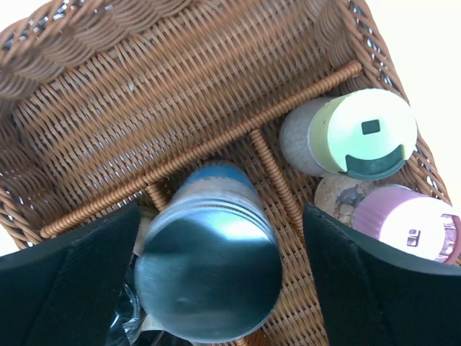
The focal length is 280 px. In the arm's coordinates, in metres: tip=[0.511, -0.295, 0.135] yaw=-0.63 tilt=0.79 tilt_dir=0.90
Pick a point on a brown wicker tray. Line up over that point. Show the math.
Brown wicker tray: pixel (124, 93)
Going straight down, the gripper lands at: (219, 207)
Offset right in the picture ≈ -0.080 m
Offset up in the picture ≈ 0.077 m
Picture right, in the arm's axes = (cos(yaw), sin(yaw)) = (cos(-0.63), sin(-0.63)) = (0.808, -0.589)
Picture up, in the arm's axes = (-sin(yaw), cos(yaw)) = (0.589, 0.808)
Move = offset right * picture right + offset up * picture up = -0.080 * (0.808, -0.589) + 0.077 * (0.589, 0.808) = (-0.019, 0.109) m
Goal = tip + move = (0.511, -0.295) + (-0.019, 0.109) = (0.492, -0.186) m
Length of the move = sqrt((-0.019)^2 + 0.109^2) = 0.111 m
Lined up to begin with (within 0.02 m)? 0.111 >= 0.02, so no
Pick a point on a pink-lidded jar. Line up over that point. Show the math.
Pink-lidded jar: pixel (415, 223)
Going straight down, the gripper lands at: (219, 207)
Offset right in the picture ≈ 0.106 m
Offset up in the picture ≈ -0.007 m
Picture right, in the arm's axes = (cos(yaw), sin(yaw)) = (cos(-0.63), sin(-0.63)) = (0.808, -0.589)
Picture up, in the arm's axes = (-sin(yaw), cos(yaw)) = (0.589, 0.808)
Move = offset right * picture right + offset up * picture up = 0.106 * (0.808, -0.589) + (-0.007) * (0.589, 0.808) = (0.082, -0.068) m
Goal = tip + move = (0.511, -0.295) + (0.082, -0.068) = (0.593, -0.363) m
Length of the move = sqrt(0.082^2 + (-0.068)^2) = 0.107 m
Lined up to begin with (within 0.02 m)? 0.107 >= 0.02, so no
